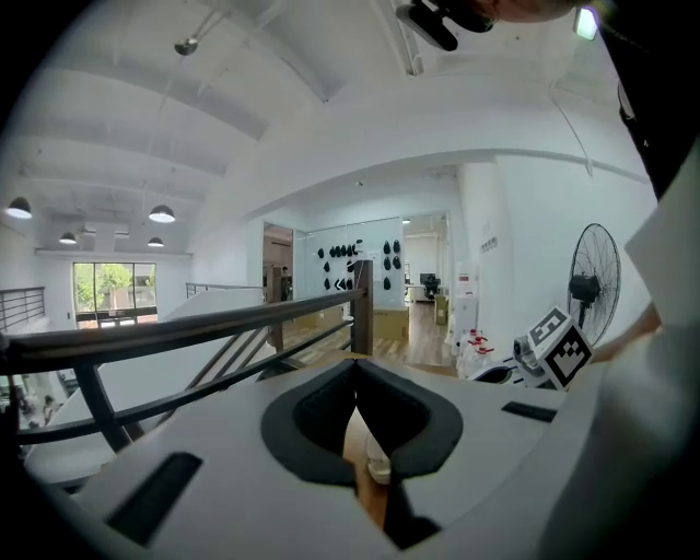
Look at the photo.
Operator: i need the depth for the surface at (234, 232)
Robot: about 268.1 centimeters
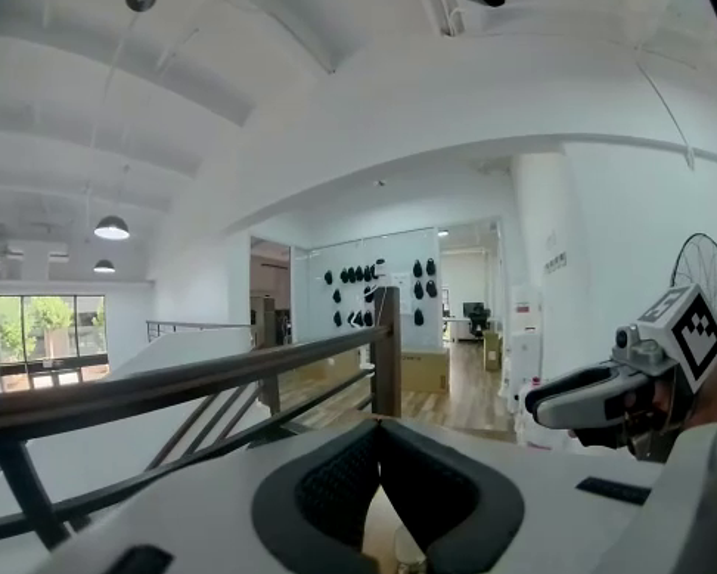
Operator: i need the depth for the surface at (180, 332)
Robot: about 154.6 centimeters
